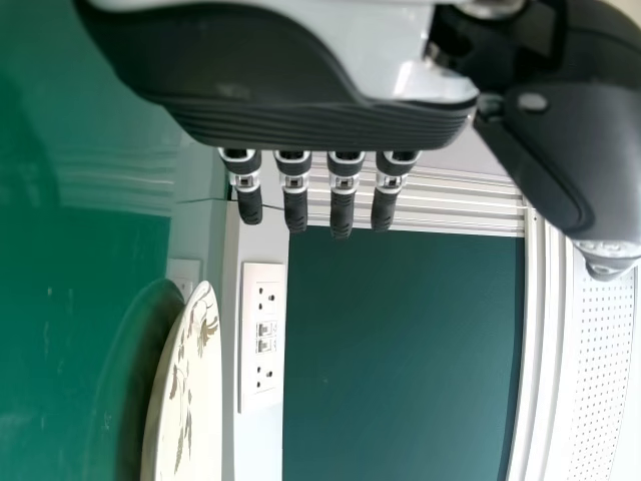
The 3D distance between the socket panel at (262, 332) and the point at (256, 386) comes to 8 centimetres.
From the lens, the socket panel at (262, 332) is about 52 centimetres away.
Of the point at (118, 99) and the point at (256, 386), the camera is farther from the point at (256, 386).
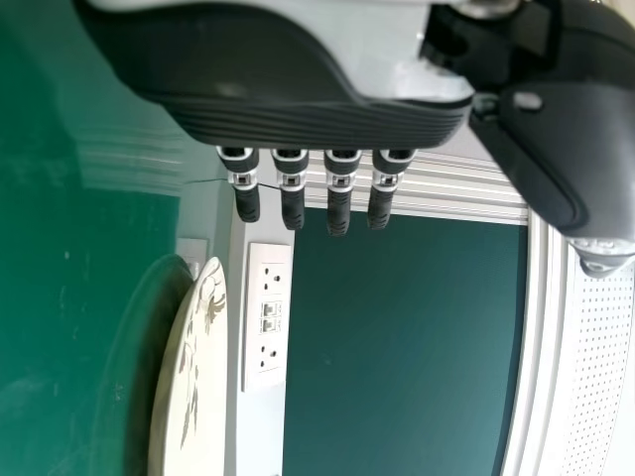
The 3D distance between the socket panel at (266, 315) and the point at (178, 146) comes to 36 centimetres.
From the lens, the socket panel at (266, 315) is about 52 centimetres away.
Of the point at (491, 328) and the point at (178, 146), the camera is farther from the point at (491, 328).
